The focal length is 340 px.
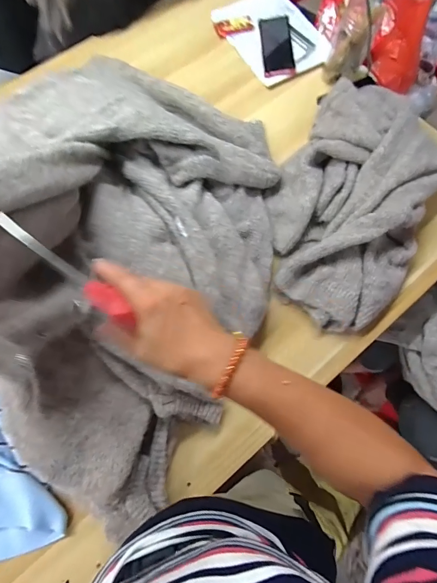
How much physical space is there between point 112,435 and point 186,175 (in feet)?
1.446

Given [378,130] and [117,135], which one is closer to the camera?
[117,135]

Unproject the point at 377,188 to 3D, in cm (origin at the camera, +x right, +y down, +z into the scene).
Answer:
(30.6, -19.8, 65.8)

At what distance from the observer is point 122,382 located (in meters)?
0.532

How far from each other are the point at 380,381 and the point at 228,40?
106.9 centimetres

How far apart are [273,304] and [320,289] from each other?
0.320 feet

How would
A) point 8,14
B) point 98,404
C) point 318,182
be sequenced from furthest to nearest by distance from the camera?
point 8,14, point 318,182, point 98,404

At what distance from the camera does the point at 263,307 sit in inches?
24.57

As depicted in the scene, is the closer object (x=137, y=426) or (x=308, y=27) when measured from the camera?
(x=137, y=426)

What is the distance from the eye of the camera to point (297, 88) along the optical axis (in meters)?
0.846

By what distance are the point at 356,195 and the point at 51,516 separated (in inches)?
30.58

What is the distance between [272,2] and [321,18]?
160 millimetres

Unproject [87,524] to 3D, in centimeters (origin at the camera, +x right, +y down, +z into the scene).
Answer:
(-21.5, 38.2, 56.2)

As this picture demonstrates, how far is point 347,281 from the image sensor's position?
634 mm

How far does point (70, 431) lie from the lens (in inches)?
20.11

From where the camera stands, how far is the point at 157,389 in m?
0.543

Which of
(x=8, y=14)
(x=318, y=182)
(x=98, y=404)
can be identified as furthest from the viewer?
(x=8, y=14)

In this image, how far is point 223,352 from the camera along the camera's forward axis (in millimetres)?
308

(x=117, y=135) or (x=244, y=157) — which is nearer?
(x=117, y=135)

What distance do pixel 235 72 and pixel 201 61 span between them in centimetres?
9.4

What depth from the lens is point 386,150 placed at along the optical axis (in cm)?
67.0

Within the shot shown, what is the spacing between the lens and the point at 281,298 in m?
0.678

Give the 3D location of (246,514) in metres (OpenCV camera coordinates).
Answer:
(0.038, 0.311, 0.479)
